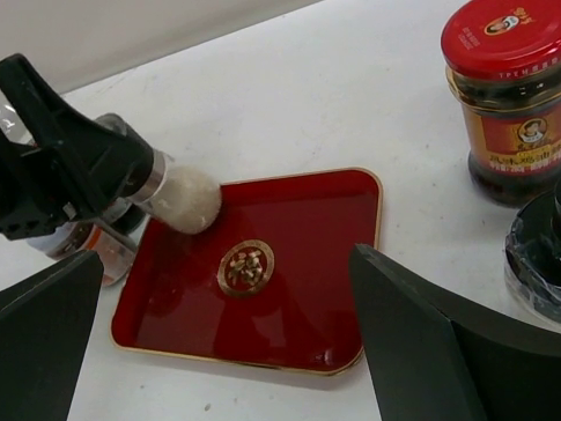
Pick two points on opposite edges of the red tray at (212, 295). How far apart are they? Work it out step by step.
Physical size ≈ 16.4 cm
Opposite edges: (235, 362), (257, 180)
Size in the image = sqrt((257 - 235)^2 + (362 - 180)^2) = 183 px
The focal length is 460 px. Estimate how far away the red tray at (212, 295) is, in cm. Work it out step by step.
Distance from the camera = focal length * physical size / size in the image = 460 * 16.4 / 183 = 41.2 cm
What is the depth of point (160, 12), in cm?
69.2
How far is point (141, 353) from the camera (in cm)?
40.1
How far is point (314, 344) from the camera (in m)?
0.327
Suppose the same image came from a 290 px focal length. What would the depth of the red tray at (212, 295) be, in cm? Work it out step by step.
Distance from the camera = focal length * physical size / size in the image = 290 * 16.4 / 183 = 26.0 cm
